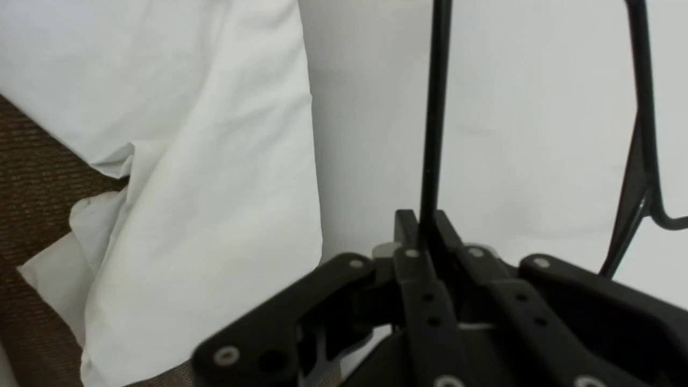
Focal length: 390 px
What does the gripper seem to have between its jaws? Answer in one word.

hanger

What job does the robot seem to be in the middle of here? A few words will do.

Hanging up white clothing

Guess how far the spot at pixel <160, 87> is from the lens.

0.233 metres

What's the z-distance of the spot at pixel <243, 365> from the camera?

0.082 metres

Given 0.1 metres, is the white cloth at <230, 215> nearer the camera than that?

no

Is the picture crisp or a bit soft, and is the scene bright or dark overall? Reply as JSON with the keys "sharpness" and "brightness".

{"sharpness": "a bit soft", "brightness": "bright"}

